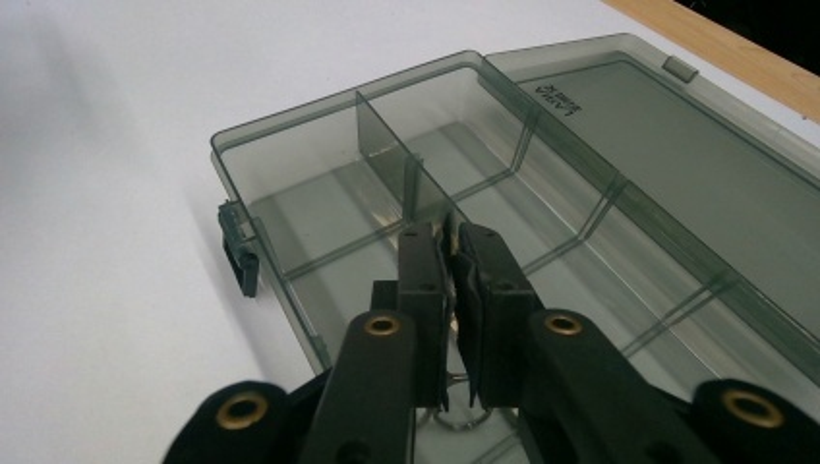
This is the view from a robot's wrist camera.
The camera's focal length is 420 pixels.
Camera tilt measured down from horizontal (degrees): 55
